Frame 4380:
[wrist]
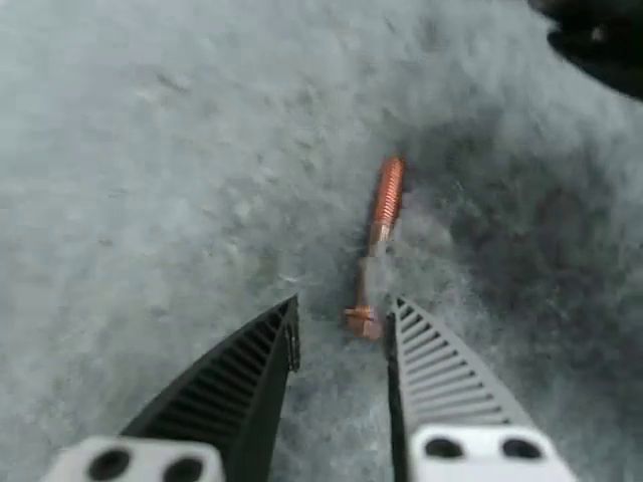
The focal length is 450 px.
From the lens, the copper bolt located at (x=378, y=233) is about 0.191 m away.
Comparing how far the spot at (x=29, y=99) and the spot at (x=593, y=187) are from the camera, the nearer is the spot at (x=593, y=187).
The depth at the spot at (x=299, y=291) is 0.200 m.
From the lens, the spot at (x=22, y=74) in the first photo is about 0.294 m away.
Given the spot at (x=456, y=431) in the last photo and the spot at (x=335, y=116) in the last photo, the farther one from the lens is the spot at (x=335, y=116) in the last photo.
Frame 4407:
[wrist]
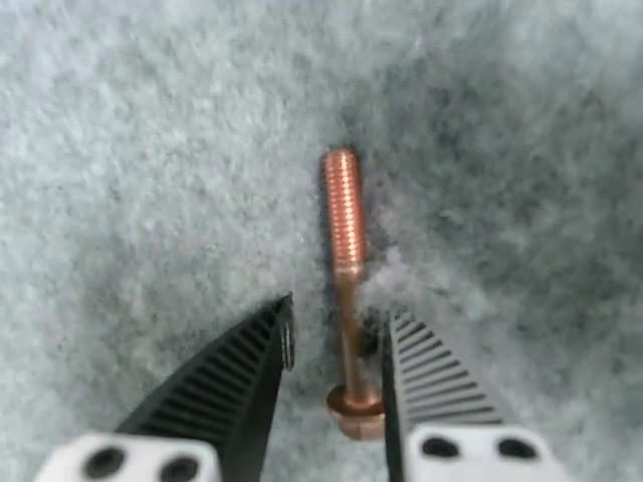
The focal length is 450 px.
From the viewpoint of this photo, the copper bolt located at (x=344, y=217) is 0.118 m away.
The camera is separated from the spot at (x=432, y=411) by 0.087 m.
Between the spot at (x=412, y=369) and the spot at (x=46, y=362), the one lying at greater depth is the spot at (x=46, y=362).
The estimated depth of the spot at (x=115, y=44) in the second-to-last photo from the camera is 0.271 m.
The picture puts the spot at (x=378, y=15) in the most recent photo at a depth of 0.108 m.
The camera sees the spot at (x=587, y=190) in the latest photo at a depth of 0.110 m.
